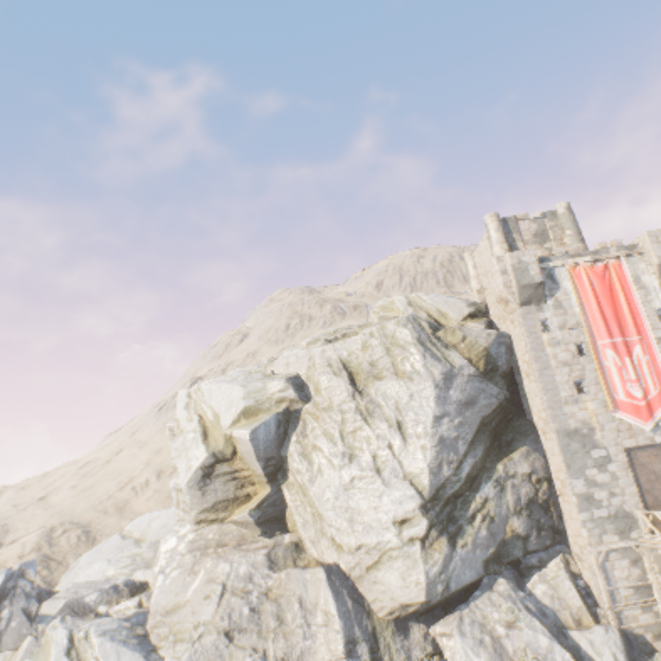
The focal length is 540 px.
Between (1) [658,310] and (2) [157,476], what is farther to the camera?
(2) [157,476]

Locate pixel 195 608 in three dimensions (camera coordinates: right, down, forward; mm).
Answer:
(-6170, 12722, 24414)

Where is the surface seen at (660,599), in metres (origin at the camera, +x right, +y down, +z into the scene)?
(14.40, 11.84, 24.06)

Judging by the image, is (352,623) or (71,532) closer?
(352,623)

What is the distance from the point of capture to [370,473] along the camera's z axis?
26.0m

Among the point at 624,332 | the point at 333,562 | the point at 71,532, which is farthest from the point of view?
the point at 71,532

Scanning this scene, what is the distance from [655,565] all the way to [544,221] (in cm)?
2103

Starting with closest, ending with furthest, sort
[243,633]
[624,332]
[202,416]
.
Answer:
[243,633]
[624,332]
[202,416]

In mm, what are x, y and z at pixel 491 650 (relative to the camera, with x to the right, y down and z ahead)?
(6638, 13252, 22483)

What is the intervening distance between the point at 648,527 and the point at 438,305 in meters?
15.2

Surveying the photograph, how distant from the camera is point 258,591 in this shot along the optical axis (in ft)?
81.9

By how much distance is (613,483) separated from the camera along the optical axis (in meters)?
25.7

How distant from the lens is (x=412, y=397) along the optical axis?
27195mm

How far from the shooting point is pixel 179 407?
113 feet

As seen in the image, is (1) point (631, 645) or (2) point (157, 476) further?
(2) point (157, 476)

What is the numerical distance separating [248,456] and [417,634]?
38.7 feet

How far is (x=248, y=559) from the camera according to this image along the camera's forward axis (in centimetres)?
2640

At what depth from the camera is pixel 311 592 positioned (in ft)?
80.0

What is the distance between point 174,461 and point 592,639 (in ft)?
74.0

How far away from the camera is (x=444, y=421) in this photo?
26477mm

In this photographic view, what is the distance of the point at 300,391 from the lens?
30.6 meters

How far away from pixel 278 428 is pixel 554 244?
2129cm

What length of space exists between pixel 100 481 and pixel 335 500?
43.3 m
